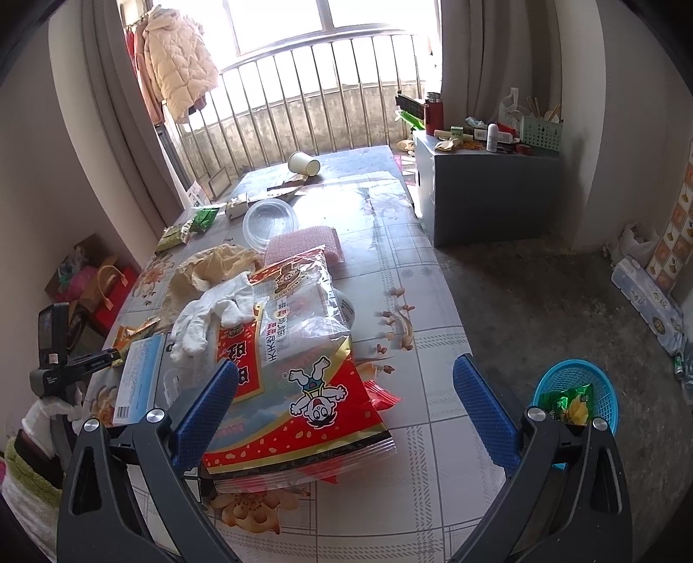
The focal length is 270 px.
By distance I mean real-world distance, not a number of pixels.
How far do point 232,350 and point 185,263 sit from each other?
25.6 cm

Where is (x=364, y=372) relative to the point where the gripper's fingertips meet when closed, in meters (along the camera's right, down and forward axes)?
(0.019, 0.047, 0.120)

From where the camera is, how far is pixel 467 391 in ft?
0.302

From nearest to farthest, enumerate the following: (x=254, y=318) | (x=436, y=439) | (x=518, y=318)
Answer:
(x=436, y=439)
(x=254, y=318)
(x=518, y=318)

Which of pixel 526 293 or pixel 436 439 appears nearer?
pixel 436 439

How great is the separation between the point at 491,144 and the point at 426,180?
308 millimetres

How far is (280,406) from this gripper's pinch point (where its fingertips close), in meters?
0.078

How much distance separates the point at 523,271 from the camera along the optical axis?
88.0cm

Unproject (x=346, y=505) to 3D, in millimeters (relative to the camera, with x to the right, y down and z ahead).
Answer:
(2, 178, 163)

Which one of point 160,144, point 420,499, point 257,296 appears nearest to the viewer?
point 420,499

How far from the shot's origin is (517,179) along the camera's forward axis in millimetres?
786

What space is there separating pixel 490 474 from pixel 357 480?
112mm

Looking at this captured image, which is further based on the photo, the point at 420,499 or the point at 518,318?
the point at 518,318

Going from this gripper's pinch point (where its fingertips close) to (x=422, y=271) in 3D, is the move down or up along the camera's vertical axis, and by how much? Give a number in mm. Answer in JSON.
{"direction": "up", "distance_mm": 55}

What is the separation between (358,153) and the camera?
2.630 feet

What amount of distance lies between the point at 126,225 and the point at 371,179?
3.882ft

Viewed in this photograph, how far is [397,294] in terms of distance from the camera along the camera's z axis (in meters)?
0.308

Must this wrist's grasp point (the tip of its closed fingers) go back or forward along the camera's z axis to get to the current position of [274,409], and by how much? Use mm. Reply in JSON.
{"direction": "forward", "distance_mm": 41}

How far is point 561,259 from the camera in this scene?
2.872 feet

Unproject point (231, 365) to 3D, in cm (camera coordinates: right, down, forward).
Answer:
(-4.8, 3.4, 10.3)

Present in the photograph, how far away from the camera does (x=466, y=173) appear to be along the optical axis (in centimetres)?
80.1

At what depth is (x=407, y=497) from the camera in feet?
0.518

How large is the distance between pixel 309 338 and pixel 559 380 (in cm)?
62.6

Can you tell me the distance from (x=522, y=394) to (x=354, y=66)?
7.131 feet

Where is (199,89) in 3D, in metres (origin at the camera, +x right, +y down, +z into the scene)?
(-0.958, -1.302, 1.214)

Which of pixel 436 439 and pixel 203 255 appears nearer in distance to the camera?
pixel 436 439

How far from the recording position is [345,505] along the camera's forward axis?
0.162 m
